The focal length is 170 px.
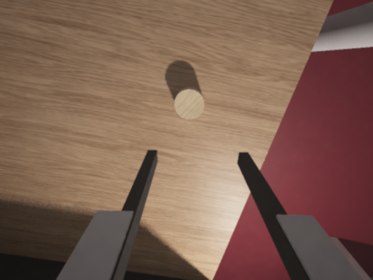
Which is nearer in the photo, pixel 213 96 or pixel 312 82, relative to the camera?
pixel 213 96

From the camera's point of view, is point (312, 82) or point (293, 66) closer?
point (293, 66)

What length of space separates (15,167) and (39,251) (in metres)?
0.340

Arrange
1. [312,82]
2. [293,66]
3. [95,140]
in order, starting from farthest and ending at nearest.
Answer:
[312,82], [95,140], [293,66]

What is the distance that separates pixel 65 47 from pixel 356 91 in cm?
137.0

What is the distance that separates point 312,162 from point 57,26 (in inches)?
56.81

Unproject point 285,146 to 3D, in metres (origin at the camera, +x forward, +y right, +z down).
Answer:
(1.142, 0.651, 0.041)

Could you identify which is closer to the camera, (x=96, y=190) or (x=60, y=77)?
(x=60, y=77)

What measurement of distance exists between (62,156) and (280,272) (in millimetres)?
2152

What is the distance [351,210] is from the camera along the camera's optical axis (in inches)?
53.13

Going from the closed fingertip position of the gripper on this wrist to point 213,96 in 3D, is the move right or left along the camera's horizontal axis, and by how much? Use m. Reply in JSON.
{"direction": "right", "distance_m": 0.046}

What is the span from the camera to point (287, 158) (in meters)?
1.179

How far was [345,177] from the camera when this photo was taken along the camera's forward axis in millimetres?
1229

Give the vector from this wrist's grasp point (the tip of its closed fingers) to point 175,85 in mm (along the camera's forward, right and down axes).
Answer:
(209, -31, -125)

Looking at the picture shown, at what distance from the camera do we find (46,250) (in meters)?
0.589

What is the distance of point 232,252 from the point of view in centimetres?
158.9

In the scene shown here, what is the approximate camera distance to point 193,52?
13.11 inches

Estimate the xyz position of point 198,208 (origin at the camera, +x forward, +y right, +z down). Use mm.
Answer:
(495, 34, 196)

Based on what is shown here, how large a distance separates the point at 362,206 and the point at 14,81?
205.7 cm

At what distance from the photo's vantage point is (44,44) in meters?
0.334

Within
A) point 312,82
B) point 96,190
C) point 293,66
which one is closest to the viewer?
point 293,66

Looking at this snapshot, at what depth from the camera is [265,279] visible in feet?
5.738

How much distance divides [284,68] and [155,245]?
0.604 metres

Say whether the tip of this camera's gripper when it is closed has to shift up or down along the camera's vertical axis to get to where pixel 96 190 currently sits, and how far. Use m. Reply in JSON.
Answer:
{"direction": "down", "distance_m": 0.123}

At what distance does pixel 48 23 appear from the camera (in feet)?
1.050

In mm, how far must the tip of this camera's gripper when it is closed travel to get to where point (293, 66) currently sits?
315

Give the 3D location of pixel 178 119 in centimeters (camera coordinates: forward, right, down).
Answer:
(38.9, -1.7, -4.5)
